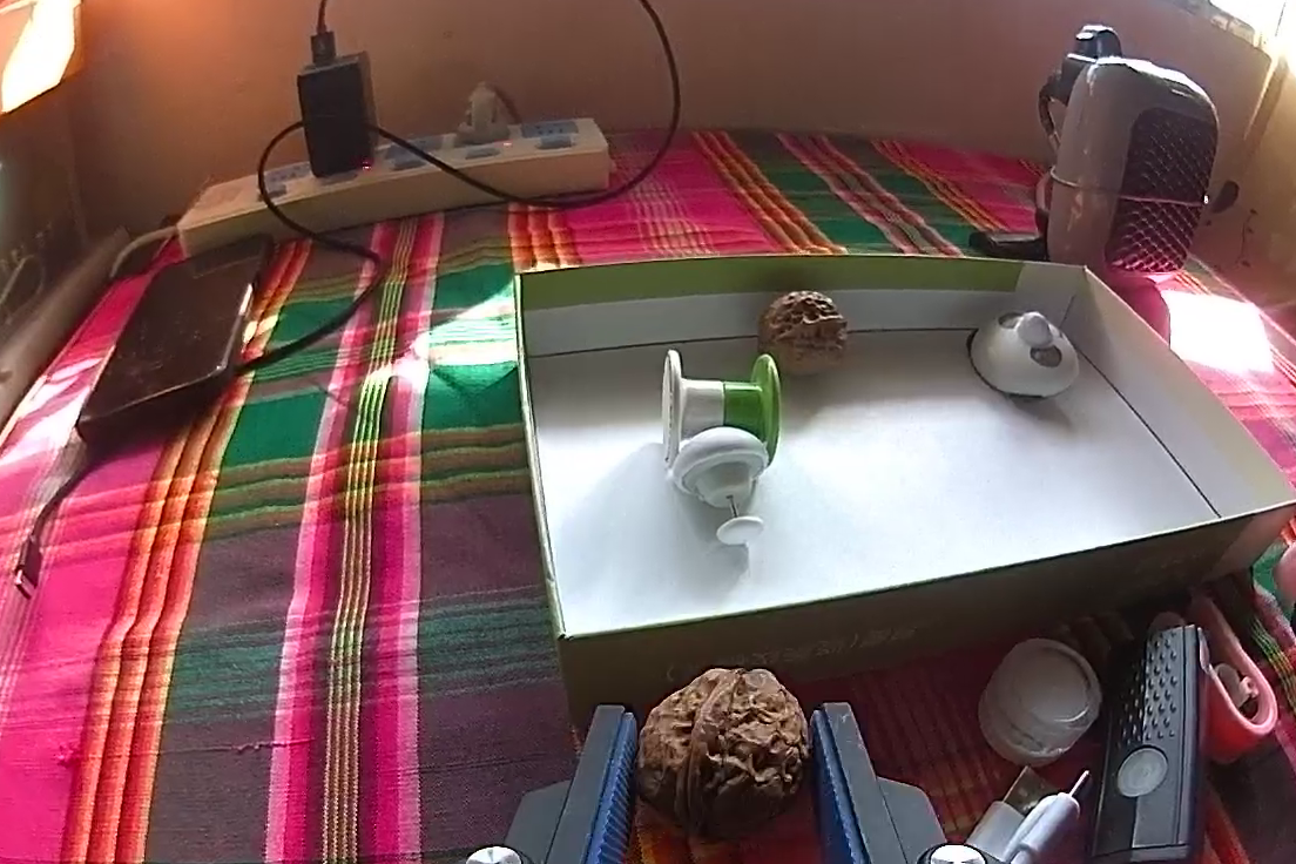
Work out whether the shallow green-and-white box or the walnut at <729, 742> is the more distant one. Reply in plain English. When the shallow green-and-white box and the walnut at <729, 742> are compared by camera distance, the farther is the shallow green-and-white box.
the walnut at <729, 742> how wide
Reply in plain English. Width-wise, the walnut at <729, 742> comes in at 2.6 centimetres.
